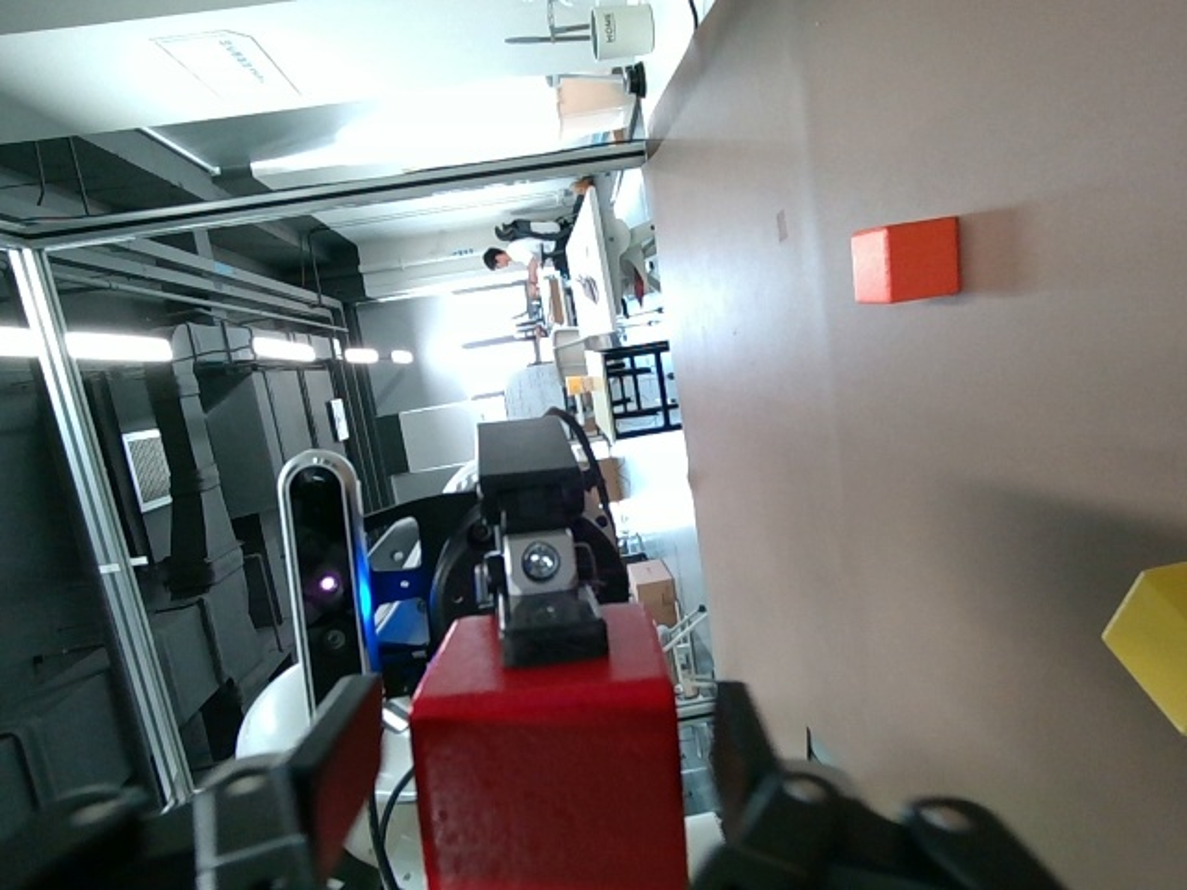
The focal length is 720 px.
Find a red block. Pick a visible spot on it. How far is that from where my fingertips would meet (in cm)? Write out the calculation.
Where the fingertips would meet: at (550, 709), depth ≈ 16.4 cm
Red block: at (546, 764), depth ≈ 12.9 cm
Ahead = object depth − fingertip depth = 12.9 − 16.4 = -3.5 cm
Right of the fingertips ≈ 0.1 cm
Down from the fingertips ≈ -0.3 cm
Straight-line distance = √(ahead² + right² + down²) = √((-3.5)² + 0.1² + (-0.3)²) = 3.5 cm
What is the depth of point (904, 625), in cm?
61.7
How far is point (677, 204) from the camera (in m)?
1.181
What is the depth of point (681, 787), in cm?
13.0
